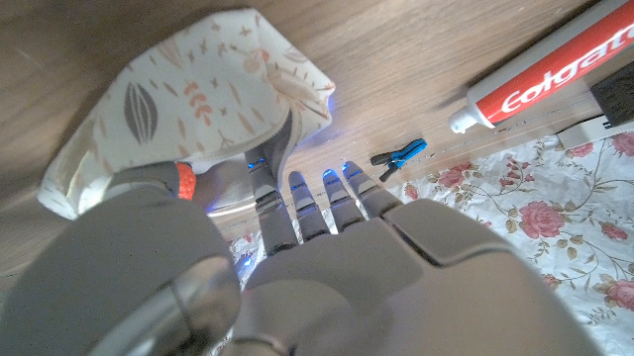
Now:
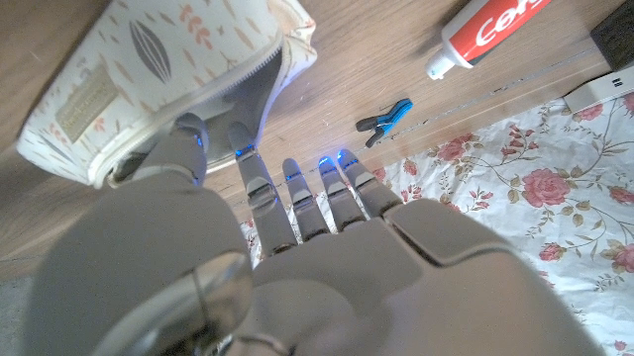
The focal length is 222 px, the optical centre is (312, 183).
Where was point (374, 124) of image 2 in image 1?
[389, 159]
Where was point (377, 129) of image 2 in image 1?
[391, 164]
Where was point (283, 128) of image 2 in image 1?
[304, 163]
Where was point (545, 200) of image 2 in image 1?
[541, 232]
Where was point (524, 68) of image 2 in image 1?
[528, 114]
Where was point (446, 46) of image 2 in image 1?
[471, 107]
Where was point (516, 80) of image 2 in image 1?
[520, 123]
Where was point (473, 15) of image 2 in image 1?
[500, 85]
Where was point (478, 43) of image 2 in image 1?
[504, 109]
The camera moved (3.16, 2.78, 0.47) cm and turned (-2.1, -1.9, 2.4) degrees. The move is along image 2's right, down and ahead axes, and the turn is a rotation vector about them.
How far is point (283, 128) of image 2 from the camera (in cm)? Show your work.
In image 1: (304, 163)
Lens distortion: small
Without the rotation = (304, 163) rotated by (2.1, 1.9, -2.4) degrees = (310, 155)
Parallax in x = 310 - 283 = 27 px
Pixels from centre = 310 - 312 = -2 px
Depth = (focal length * move right - pixels from centre * move ahead) / parallax = (222 * 3.16 - (-2) * 0.47) / 27 = (701.52 - (-0.94)) / 27 = 702.46 / 27 = 26.0 cm
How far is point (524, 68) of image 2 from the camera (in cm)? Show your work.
In image 1: (528, 114)
Lens distortion: small, but non-square pixels can throw off triangulation
Depth by eye ~ 31.1 cm
